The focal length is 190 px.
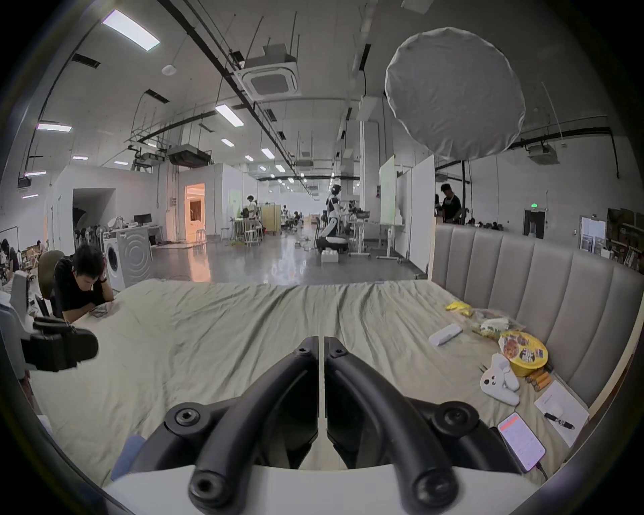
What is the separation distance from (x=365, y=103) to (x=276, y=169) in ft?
15.92

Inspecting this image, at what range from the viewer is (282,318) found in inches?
26.75

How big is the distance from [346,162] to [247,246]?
479.9cm

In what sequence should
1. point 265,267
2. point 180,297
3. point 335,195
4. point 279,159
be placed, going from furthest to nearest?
point 279,159
point 335,195
point 265,267
point 180,297

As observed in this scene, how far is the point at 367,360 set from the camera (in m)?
0.46

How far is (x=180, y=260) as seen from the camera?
378.9 centimetres

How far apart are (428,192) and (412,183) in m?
0.74

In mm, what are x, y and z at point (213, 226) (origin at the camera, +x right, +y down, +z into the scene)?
(-4080, -1184, 6333)

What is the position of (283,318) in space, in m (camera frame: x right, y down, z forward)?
(-0.144, 0.228, 0.679)

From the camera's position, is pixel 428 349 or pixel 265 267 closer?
pixel 428 349

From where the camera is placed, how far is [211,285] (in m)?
0.97

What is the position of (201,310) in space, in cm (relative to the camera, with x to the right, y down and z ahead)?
(-50.7, 22.4, 68.0)

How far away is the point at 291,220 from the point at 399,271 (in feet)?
16.00

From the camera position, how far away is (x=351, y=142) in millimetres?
6319

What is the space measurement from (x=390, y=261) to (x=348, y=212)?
156.3 cm

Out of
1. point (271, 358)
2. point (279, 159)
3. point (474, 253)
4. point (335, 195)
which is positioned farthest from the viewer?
point (279, 159)

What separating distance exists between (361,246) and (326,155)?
16.070ft

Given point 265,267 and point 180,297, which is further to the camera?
point 265,267

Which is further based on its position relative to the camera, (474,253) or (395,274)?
(395,274)

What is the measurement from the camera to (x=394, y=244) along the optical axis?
4275mm

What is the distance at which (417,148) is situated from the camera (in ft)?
19.41

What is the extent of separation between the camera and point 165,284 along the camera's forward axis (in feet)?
3.08

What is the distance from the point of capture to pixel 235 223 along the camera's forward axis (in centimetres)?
632.2
